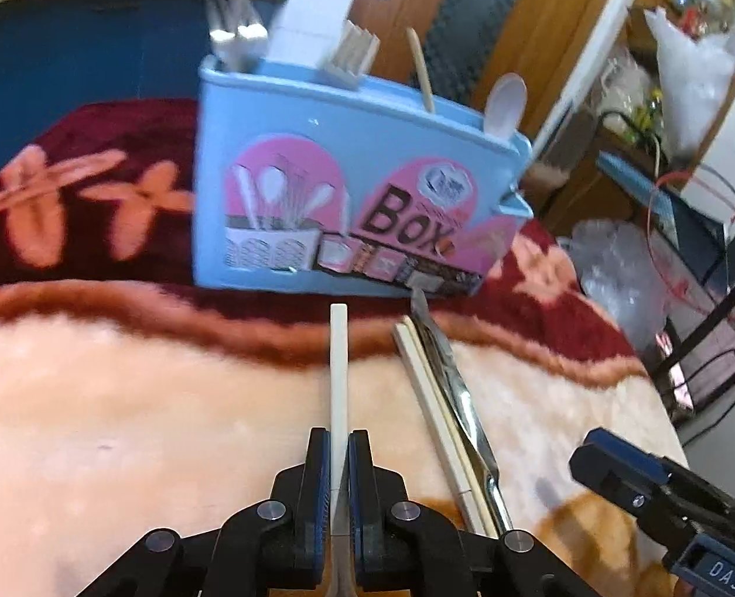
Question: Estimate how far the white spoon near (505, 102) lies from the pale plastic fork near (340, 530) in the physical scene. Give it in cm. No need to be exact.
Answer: 24 cm

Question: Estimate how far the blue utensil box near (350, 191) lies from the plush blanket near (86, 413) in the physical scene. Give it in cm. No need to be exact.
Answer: 14 cm

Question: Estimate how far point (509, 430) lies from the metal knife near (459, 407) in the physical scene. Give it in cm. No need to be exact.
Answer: 3 cm

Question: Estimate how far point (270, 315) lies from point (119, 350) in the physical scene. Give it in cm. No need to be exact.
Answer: 7 cm

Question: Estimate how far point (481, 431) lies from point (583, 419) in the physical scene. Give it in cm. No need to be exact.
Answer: 10 cm

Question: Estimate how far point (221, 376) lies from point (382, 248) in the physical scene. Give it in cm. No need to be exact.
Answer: 10 cm

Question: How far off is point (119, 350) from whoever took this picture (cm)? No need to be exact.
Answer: 13 cm

